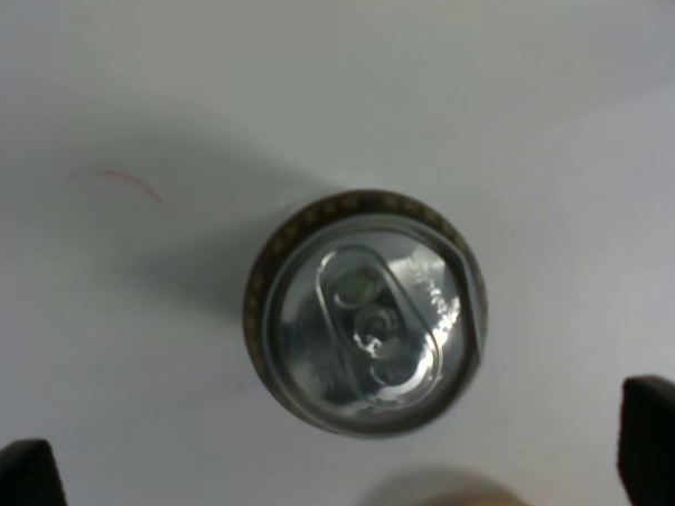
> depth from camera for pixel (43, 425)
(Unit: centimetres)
26 centimetres
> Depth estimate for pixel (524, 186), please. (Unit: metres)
0.27 metres
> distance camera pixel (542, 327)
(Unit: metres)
0.28 metres
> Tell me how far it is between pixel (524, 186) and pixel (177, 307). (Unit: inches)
6 inches
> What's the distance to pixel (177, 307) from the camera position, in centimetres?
26 centimetres
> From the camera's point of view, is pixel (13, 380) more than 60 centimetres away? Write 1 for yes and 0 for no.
0
